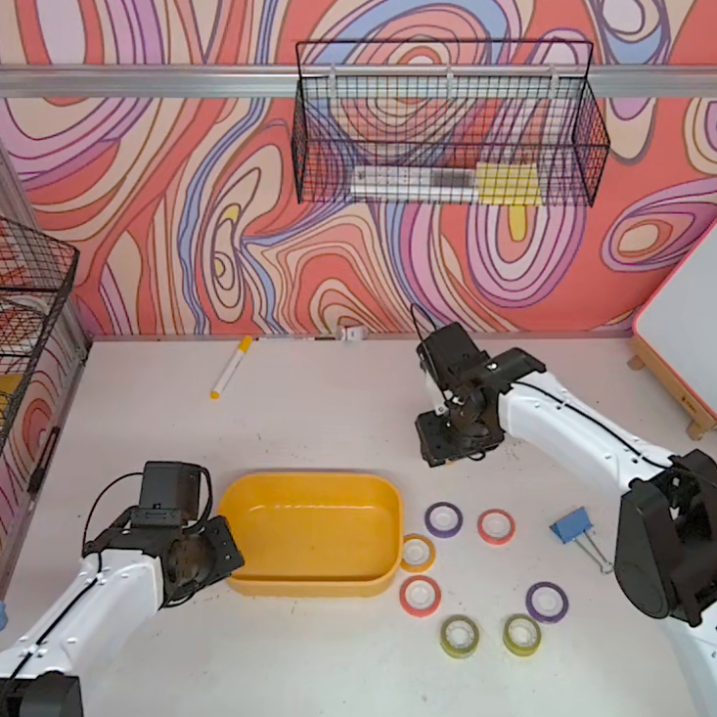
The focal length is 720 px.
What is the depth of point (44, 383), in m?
1.162
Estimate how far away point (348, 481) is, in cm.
98.8
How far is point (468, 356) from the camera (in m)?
0.814
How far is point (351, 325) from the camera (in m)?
1.238
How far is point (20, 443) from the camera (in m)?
1.081
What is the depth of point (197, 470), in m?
0.751
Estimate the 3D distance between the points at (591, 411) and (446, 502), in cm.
37.6
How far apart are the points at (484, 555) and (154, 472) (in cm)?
46.6
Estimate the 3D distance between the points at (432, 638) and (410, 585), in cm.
7.4
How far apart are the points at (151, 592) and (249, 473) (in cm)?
38.1
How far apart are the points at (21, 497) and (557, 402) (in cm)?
82.8
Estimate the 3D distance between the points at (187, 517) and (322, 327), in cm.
58.9
